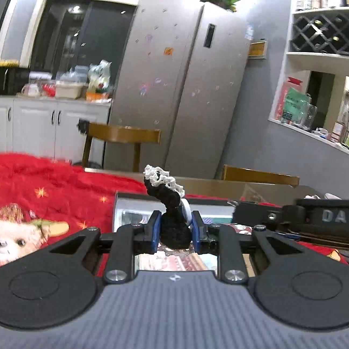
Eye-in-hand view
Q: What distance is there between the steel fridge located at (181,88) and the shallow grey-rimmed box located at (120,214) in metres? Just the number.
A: 1.21
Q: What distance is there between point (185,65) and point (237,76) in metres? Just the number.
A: 0.45
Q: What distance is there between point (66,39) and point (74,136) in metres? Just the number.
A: 1.15
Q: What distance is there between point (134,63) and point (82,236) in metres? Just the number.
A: 1.33
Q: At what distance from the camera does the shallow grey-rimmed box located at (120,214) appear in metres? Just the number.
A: 0.35
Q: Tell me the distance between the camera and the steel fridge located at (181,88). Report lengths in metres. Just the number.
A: 1.33
